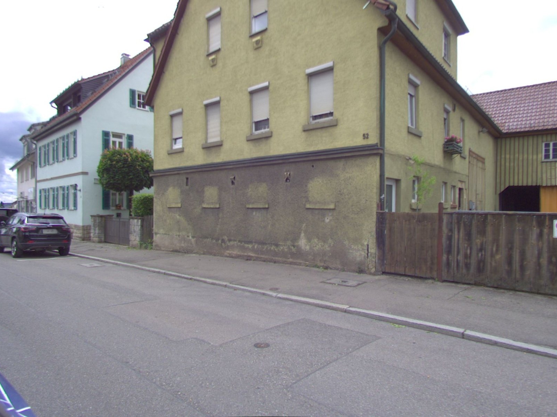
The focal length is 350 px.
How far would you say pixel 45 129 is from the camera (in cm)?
2360

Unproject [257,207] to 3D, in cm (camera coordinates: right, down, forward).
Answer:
(-62, -4, 1037)

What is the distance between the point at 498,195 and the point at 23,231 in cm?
2372

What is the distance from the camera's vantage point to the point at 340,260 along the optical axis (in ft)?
28.4

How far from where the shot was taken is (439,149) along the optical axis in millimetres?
11686

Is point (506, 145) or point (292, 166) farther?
point (506, 145)

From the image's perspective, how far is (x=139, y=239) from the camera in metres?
15.2

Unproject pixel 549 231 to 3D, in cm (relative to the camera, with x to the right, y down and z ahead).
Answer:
(463, 39, 606)

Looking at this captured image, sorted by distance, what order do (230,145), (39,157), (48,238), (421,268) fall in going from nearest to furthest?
(421,268) < (230,145) < (48,238) < (39,157)

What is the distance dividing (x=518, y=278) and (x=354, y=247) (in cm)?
323

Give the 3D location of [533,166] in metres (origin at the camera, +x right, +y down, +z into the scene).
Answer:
(14.22, -2.29, 19.73)

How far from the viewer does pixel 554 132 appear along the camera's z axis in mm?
19103

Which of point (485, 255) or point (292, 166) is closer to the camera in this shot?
point (485, 255)

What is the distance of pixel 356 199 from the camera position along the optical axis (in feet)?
27.4

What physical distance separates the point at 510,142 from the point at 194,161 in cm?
1839

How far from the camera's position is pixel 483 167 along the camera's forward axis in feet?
58.9

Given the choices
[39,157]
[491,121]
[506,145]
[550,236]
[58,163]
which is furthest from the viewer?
[39,157]

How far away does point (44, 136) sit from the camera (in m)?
23.7

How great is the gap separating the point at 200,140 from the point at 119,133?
428 inches

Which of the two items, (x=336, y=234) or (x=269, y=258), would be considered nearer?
(x=336, y=234)

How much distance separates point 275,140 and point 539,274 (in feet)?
21.9

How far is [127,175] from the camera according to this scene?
58.5ft

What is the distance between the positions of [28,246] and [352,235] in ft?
36.9
